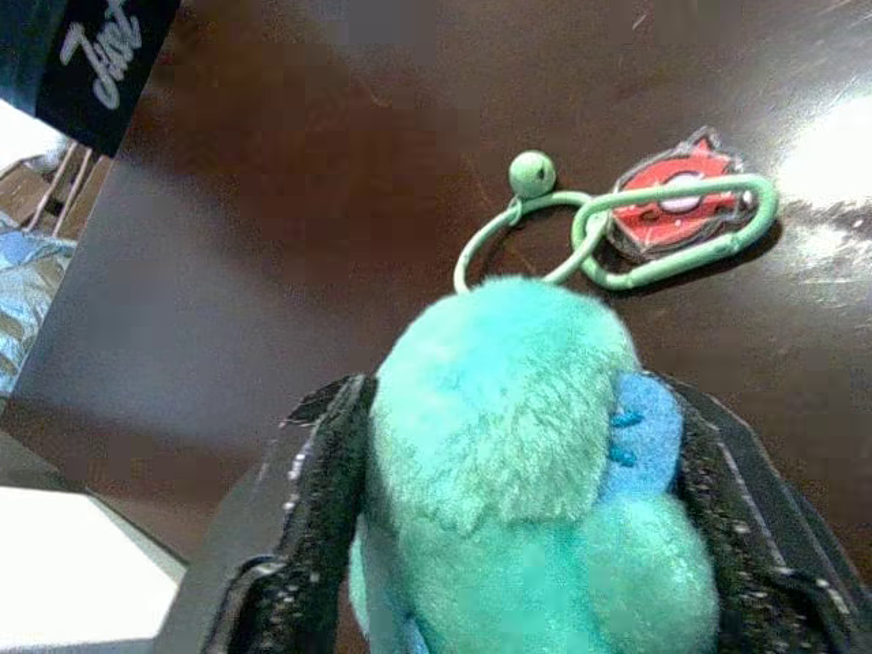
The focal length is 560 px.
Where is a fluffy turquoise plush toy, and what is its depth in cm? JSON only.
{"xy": [522, 527], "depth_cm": 8.0}
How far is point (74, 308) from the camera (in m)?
0.40
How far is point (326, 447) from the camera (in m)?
0.09
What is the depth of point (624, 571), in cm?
7.4
